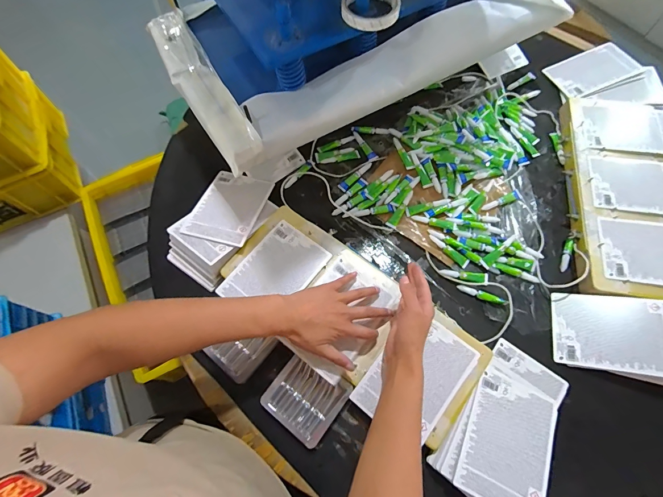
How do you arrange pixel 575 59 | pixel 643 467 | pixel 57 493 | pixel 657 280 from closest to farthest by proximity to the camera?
pixel 57 493, pixel 643 467, pixel 657 280, pixel 575 59

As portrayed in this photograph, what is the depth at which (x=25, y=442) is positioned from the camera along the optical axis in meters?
0.24

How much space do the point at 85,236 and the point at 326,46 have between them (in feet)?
2.78

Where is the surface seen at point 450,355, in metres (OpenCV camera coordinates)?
(0.175, 0.157, 0.499)

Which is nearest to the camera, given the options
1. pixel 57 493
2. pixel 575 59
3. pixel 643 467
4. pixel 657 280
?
pixel 57 493

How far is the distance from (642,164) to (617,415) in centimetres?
44.9

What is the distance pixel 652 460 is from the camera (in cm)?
47.0

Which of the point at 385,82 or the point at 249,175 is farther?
the point at 249,175

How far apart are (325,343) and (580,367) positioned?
0.40 m

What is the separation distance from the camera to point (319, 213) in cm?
65.8

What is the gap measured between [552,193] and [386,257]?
35.5 cm

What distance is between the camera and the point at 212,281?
1.915ft

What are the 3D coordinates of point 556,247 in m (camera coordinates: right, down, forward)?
(0.406, -0.002, 0.614)

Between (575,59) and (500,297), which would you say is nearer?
(500,297)

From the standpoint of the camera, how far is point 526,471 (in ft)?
1.49

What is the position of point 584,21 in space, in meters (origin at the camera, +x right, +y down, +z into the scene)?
(1.527, -1.369, 2.048)

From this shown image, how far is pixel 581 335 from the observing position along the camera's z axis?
0.54 m

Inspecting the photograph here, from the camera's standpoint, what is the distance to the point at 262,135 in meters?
0.53

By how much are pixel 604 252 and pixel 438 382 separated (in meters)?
0.36

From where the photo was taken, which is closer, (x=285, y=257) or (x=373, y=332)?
(x=373, y=332)

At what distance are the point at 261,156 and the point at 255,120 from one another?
0.06 metres

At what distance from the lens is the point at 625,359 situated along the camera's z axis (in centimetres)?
50.6

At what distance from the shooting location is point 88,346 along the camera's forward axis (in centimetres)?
32.9
